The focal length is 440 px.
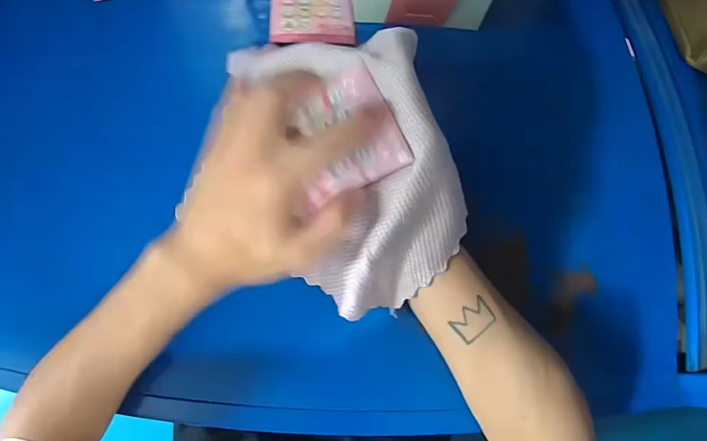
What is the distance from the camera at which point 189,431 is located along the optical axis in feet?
1.67

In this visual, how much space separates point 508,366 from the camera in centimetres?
27.7

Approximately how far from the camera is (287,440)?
1.679ft

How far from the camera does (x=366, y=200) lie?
0.29m

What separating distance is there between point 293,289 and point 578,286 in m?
0.26

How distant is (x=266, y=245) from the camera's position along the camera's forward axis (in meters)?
0.26

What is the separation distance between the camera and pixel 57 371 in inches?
9.28

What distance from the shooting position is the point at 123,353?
0.24 m

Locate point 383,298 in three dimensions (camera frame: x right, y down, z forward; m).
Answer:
(0.023, 0.058, 0.322)

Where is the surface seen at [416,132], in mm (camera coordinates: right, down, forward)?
(42, -56, 276)

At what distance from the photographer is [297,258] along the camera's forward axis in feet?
0.88

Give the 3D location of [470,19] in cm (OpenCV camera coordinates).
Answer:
(12.3, -19.9, 39.4)

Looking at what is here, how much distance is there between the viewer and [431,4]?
0.38 m
